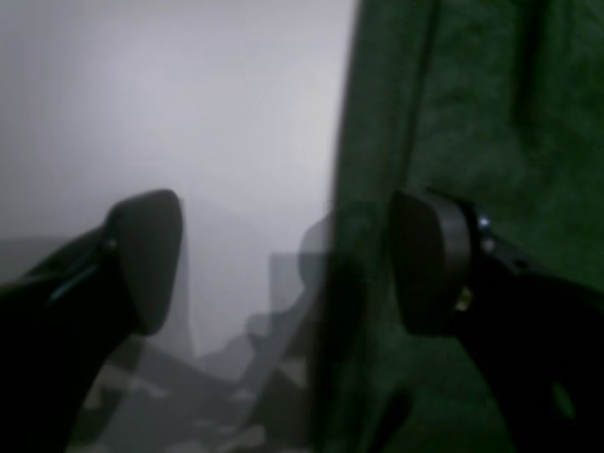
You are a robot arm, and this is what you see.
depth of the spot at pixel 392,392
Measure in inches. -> 5.2 inches.
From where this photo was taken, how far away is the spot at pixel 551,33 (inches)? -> 5.5 inches.
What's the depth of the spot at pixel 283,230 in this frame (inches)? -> 4.8 inches.
